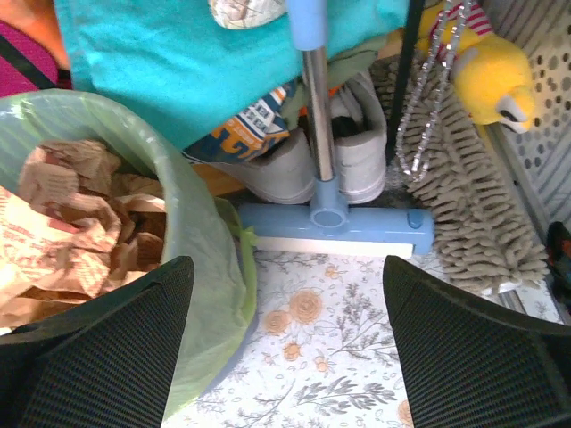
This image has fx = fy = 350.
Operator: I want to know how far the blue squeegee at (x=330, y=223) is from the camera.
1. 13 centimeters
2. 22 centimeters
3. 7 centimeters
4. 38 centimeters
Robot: 4
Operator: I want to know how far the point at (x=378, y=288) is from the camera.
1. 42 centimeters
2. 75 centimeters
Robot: 1
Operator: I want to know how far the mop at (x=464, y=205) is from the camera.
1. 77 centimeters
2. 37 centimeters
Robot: 2
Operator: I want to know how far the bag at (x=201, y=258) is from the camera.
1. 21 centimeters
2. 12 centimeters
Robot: 1
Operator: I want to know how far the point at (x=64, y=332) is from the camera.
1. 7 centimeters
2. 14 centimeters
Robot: 1
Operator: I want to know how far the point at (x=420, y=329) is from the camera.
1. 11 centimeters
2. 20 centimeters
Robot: 1
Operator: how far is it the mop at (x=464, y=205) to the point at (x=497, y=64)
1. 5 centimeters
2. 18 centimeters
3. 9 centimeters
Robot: 2
